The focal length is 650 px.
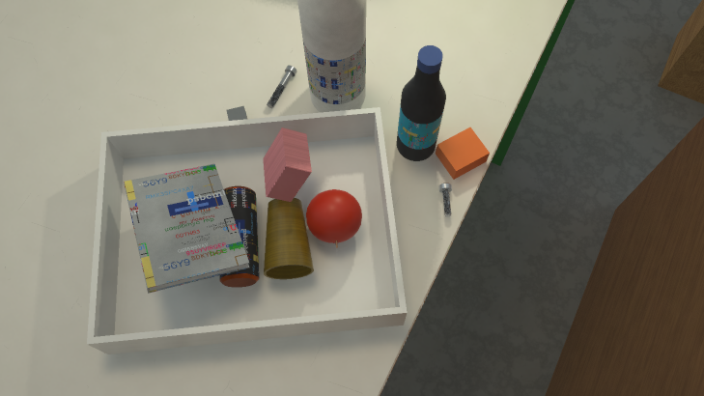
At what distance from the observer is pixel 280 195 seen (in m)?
0.89

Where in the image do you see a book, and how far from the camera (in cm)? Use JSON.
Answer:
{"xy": [183, 227], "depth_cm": 85.6}

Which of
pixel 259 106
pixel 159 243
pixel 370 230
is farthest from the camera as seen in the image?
pixel 259 106

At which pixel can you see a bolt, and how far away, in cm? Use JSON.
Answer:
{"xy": [446, 197], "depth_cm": 95.2}

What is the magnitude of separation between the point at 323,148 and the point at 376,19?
258mm

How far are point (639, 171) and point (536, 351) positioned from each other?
616mm

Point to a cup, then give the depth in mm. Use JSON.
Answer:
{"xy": [287, 241], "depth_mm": 871}

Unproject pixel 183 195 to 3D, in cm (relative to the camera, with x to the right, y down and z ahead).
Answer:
(-23.0, -0.3, 89.3)

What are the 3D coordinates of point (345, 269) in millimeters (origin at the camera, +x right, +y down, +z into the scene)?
(-10, 101, 922)

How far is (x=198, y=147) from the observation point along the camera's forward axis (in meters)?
0.98

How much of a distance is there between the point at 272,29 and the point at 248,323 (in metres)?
0.51

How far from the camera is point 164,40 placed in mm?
1083

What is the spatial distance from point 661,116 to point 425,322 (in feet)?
3.12

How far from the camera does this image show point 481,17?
1.09 meters

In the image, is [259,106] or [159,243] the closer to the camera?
[159,243]

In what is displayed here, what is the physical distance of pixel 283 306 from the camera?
90.3 centimetres

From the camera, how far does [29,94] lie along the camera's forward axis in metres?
1.04

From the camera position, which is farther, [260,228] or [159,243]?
[260,228]

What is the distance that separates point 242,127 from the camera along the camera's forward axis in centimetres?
93.9

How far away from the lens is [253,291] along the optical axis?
35.90 inches
